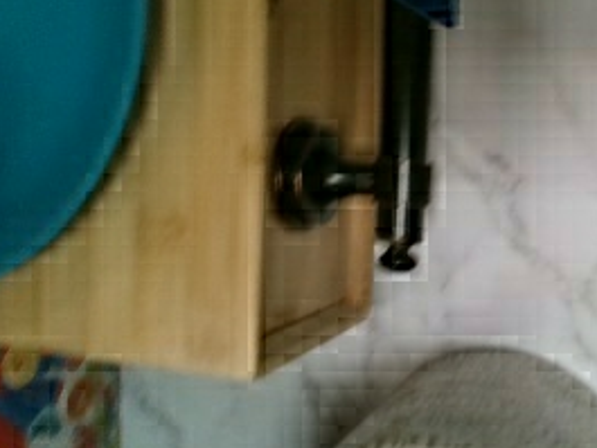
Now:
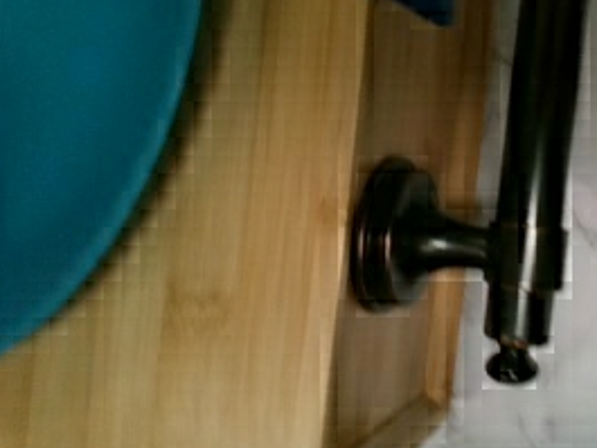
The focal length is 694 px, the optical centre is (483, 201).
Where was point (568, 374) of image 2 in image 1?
[459, 280]
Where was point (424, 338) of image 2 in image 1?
[342, 257]
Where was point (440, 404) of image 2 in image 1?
[360, 307]
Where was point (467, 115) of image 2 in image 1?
[367, 83]
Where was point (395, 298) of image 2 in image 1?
[307, 216]
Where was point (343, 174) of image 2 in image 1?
[258, 126]
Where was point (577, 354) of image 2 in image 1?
[464, 264]
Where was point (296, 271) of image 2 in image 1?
[230, 195]
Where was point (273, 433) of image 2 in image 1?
[222, 308]
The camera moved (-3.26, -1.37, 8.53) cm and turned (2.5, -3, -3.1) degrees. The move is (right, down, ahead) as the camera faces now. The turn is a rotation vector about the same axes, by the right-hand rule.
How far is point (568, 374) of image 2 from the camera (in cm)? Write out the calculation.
Match in image 1: (459, 280)
Lens distortion: small
Corrected for the turn = (459, 280) rotated by (-2.5, 3, 3.1) degrees = (490, 310)
Parallax in x = 490 − 568 = -78 px
Pixels from centre = 490 − 483 = 7 px
Depth = (focal length × move right − pixels from centre × move ahead) ÷ parallax = (694 × (-3.26) − 7 × 8.53) ÷ (-78) = (-2262.44 − 59.71) ÷ (-78) = -2322.15 ÷ (-78) = 29.8 cm
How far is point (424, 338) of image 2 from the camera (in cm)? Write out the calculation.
Match in image 1: (342, 257)
Lens distortion: small
Corrected for the turn = (342, 257) rotated by (-2.5, 3, 3.1) degrees = (375, 280)
Parallax in y = 280 − 338 = -58 px
Pixels from centre = 280 − 201 = 79 px
Depth = (focal length × move down − pixels from centre × move ahead) ÷ parallax = (694 × (-1.37) − 79 × 8.53) ÷ (-58) = (-950.78 − 673.87) ÷ (-58) = -1624.65 ÷ (-58) = 28.0 cm
